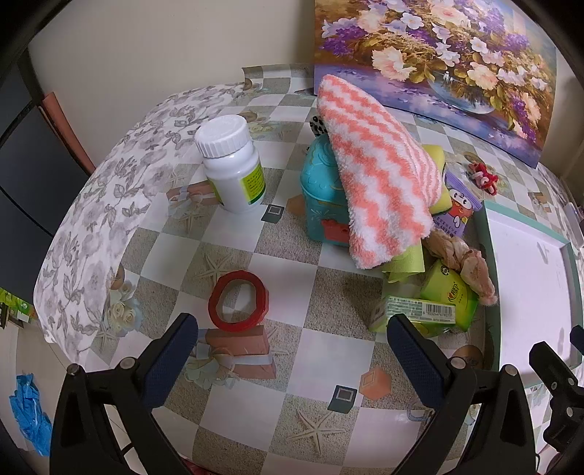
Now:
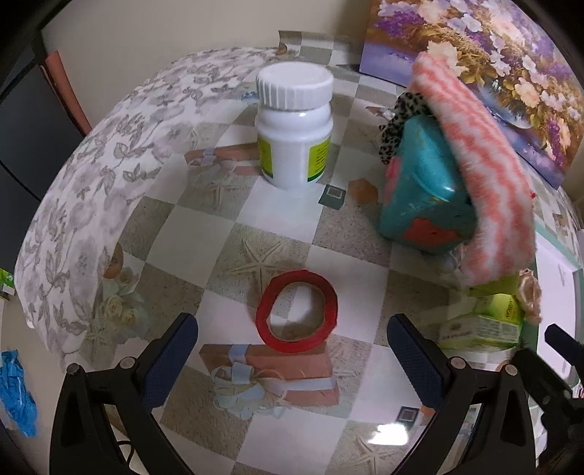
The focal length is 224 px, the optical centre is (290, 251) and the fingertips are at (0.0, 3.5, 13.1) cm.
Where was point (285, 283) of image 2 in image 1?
[228, 281]
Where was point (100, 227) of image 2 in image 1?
[107, 253]
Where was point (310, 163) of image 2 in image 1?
[247, 191]
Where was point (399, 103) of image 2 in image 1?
[313, 126]
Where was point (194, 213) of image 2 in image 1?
[173, 237]
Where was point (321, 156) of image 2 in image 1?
[253, 184]
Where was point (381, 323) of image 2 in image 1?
[310, 310]
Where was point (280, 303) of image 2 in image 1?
[229, 297]
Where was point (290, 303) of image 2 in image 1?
[236, 296]
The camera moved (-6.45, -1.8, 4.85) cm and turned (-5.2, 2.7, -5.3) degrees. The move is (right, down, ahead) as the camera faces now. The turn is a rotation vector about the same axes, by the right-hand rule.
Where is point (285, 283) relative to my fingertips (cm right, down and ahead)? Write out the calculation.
In image 1: (228, 281)
Lens distortion: small
With the camera's turn undone = (228, 281) rotated by (5.2, -2.7, 5.3) degrees = (215, 254)
Disparity in x = 215 − 285 = -70 px
Pixels from centre = 215 − 290 = -75 px
Depth = (focal length × move right − pixels from centre × move ahead) / disparity = (224 × (-6.45) − (-75) × 4.85) / (-70) = (-1444.8 − (-363.75)) / (-70) = -1081.05 / (-70) = 15.4 cm
Right of the camera = (x − centre x) × depth / focal length = (285 − 290) × 15.4 / 224 = -0.3 cm
Down from the camera = (y − centre y) × depth / focal length = (283 − 251) × 15.4 / 224 = 2.2 cm
Offset = (right, down, depth) − fingertips = (-0.3, 2.2, 15.4) − (0.0, 3.5, 13.1) = (-0.3, -1.3, 2.3) cm
Would closing now pinch that exact spot? no
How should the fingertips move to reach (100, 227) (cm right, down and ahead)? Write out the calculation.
In image 1: (107, 253)
Lens distortion: too large to triangulate
Depth by eye ≈ 18.5 cm
Right of the camera ≈ -21.6 cm
Down from the camera ≈ -2.7 cm
Offset = (right, down, depth) − fingertips = (-21.6, -2.7, 18.5) − (0.0, 3.5, 13.1) = (-21.6, -6.2, 5.4) cm
Would closing now pinch that exact spot? no
